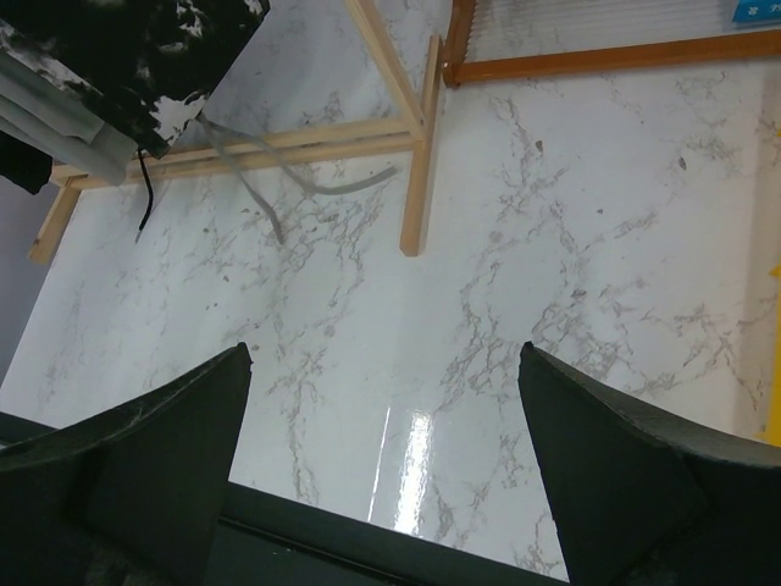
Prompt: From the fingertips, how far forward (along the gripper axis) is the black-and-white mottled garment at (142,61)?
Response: About 34.3 centimeters, forward only.

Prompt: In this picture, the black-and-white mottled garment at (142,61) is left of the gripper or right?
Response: I'd say left.

